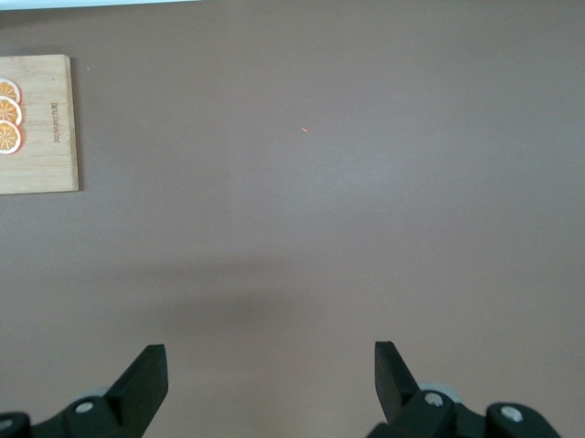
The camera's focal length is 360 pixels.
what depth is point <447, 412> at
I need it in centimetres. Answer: 9.8 centimetres
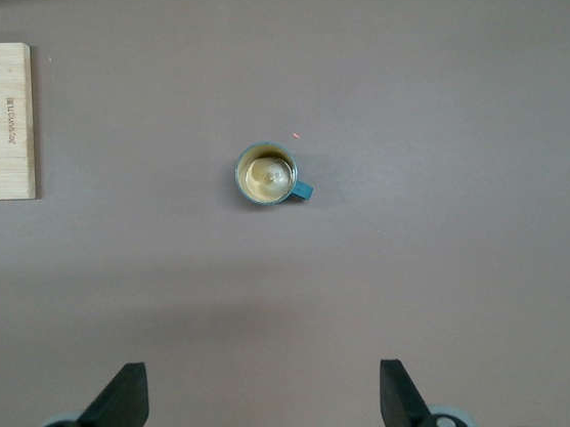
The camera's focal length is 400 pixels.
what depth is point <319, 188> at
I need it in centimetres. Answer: 61.4 centimetres
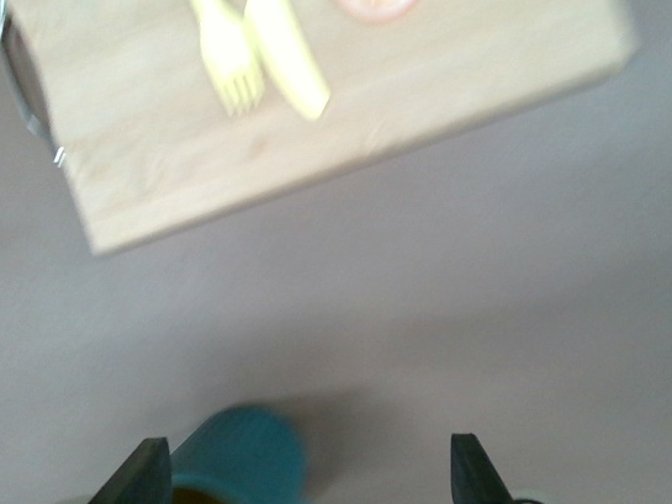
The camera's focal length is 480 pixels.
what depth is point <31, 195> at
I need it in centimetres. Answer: 31.7 centimetres
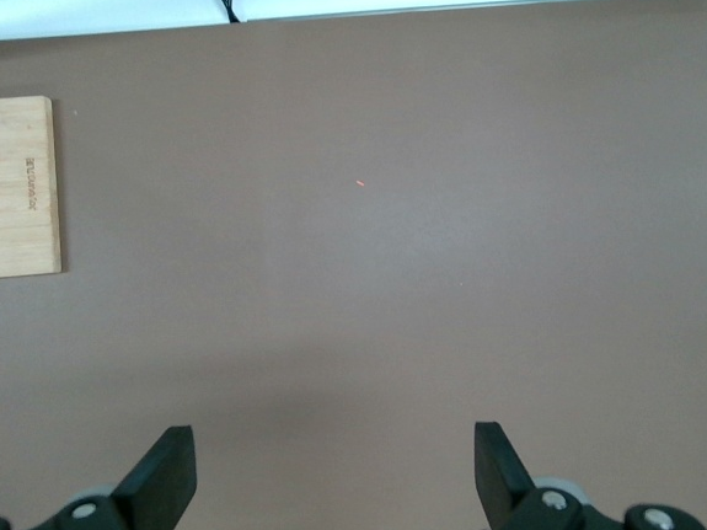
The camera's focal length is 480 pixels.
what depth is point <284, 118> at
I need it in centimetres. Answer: 65.3 centimetres
